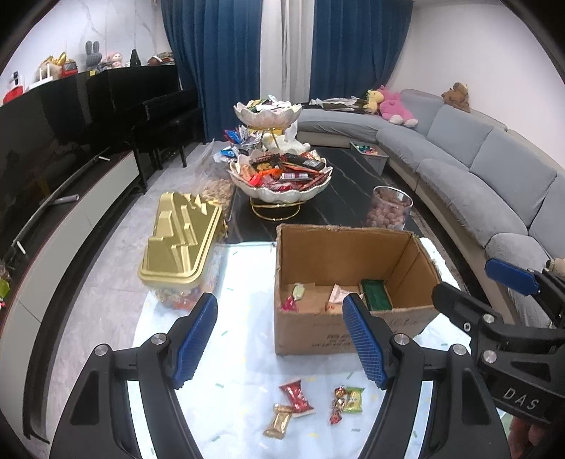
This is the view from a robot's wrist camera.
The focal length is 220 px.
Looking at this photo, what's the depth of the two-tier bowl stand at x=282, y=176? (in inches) 20.5 inches
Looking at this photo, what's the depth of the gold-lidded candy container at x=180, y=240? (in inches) 12.6 inches
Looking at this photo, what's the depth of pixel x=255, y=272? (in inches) 17.4 inches
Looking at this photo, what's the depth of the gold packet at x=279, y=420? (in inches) 9.0 inches
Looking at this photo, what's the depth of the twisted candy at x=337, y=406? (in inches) 9.4 inches
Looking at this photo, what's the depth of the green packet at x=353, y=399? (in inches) 9.7 inches
